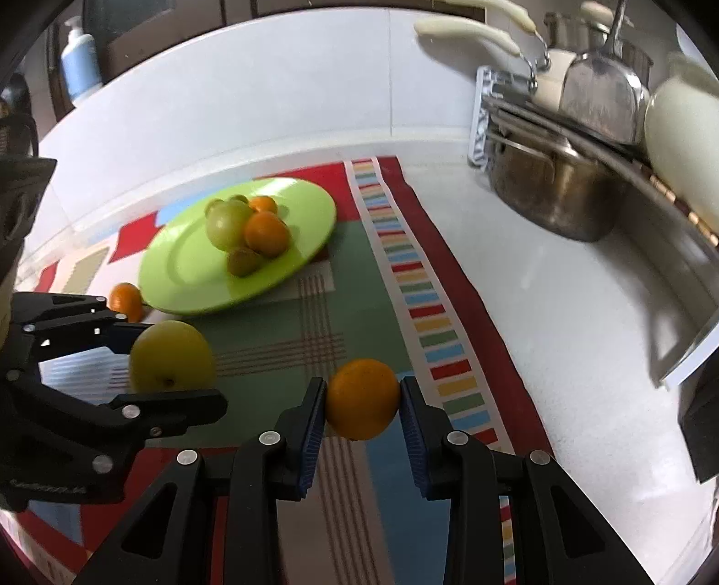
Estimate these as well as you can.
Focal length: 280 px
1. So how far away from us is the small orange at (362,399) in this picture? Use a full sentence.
The z-distance from the camera to the small orange at (362,399) is 10.1 centimeters.
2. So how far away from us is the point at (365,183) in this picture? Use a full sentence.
The z-distance from the camera to the point at (365,183) is 33.7 centimeters.
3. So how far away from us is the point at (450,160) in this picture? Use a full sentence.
The z-distance from the camera to the point at (450,160) is 38.9 centimeters.
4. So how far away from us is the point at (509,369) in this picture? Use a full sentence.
The z-distance from the camera to the point at (509,369) is 16.6 centimeters.
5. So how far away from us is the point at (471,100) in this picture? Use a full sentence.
The z-distance from the camera to the point at (471,100) is 33.1 centimeters.
